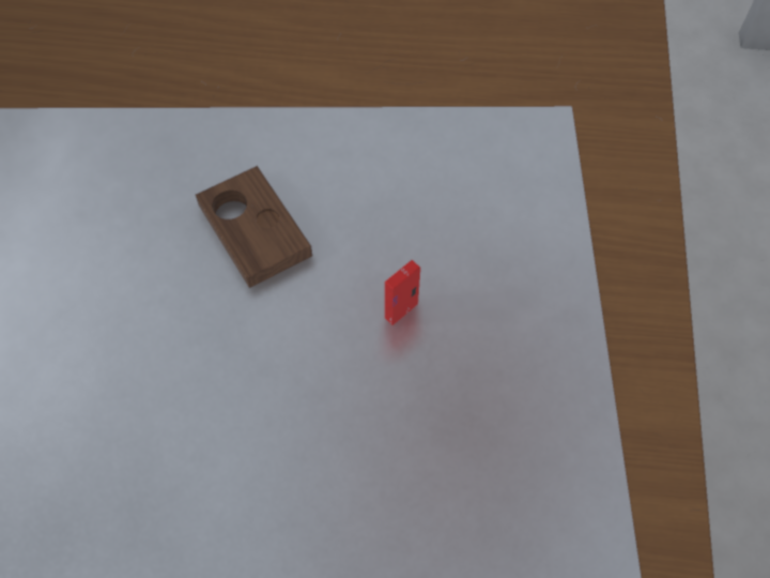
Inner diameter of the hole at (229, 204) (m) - 0.03 m
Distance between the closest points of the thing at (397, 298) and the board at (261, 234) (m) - 0.08 m
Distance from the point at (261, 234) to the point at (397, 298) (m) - 0.13 m
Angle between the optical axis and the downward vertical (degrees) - 30 deg
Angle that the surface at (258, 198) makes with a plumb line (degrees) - 90 deg
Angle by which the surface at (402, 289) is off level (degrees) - 89 deg
